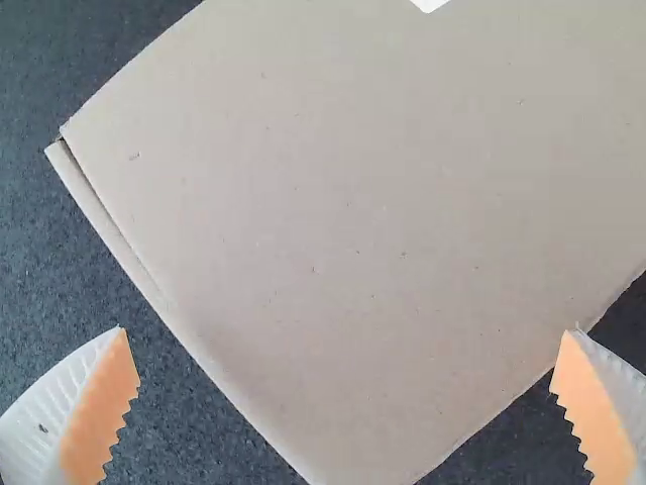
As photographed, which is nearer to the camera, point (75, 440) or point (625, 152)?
point (75, 440)

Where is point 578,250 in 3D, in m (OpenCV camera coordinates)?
(0.060, -0.001, 0.135)

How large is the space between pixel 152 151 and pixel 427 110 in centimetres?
6.9

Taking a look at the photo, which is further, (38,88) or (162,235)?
(38,88)

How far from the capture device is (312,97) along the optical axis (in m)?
0.132

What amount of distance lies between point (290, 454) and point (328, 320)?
0.037 m

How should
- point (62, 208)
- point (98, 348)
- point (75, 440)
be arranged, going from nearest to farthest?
point (75, 440)
point (98, 348)
point (62, 208)

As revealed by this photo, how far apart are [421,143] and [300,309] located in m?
0.050

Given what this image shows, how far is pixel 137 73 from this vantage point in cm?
13.1

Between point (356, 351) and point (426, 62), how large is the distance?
74 millimetres

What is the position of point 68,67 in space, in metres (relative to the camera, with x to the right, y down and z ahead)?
(-0.136, -0.090, 0.223)

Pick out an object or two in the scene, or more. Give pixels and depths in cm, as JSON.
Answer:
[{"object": "lid", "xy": [363, 223], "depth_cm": 13.3}]

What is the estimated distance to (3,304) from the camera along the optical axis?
21.8 cm

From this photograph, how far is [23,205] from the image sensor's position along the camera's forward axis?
0.220m

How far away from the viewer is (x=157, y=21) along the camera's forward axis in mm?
223

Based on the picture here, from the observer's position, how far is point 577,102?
13.3 cm

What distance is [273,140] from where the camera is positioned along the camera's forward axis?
5.20 inches

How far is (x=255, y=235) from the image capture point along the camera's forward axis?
0.133m
